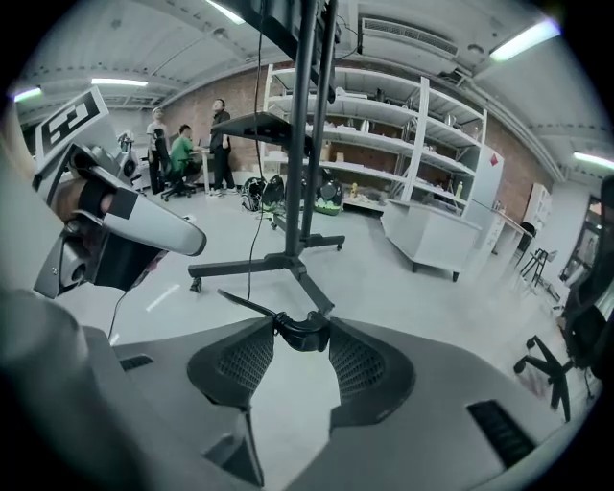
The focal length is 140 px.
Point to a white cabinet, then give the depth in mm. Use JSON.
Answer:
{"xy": [433, 241], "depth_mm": 740}

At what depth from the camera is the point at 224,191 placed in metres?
2.17

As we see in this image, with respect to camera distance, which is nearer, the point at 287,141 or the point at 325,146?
the point at 287,141

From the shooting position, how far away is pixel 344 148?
2.00 m

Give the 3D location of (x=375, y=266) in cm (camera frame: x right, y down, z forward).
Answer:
(43.9, 12.5, 86.3)

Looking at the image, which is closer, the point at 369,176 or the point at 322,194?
the point at 322,194

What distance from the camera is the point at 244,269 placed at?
0.56m

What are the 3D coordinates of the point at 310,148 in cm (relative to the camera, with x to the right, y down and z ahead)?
(2.0, -43.9, 58.0)

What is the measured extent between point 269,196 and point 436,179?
2.56 m

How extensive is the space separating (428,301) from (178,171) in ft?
10.50

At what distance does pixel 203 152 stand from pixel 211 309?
2633 mm

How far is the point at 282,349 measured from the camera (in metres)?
0.40

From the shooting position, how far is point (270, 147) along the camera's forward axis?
87.39 inches

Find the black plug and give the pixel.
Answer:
(305, 332)

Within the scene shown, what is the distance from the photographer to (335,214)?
1680 millimetres

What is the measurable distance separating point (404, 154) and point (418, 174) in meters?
0.39

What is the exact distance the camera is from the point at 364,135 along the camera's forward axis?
1.39m

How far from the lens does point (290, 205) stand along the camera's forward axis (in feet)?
1.67

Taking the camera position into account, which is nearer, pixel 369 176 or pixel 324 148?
pixel 324 148
